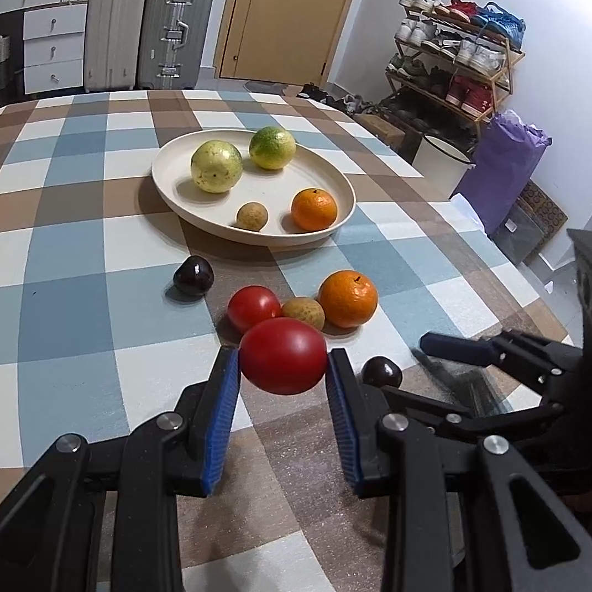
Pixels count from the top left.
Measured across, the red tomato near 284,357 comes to 31 mm.
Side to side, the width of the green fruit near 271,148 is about 50 mm.
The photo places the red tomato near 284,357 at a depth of 112 mm.
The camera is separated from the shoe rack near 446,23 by 1268 mm.
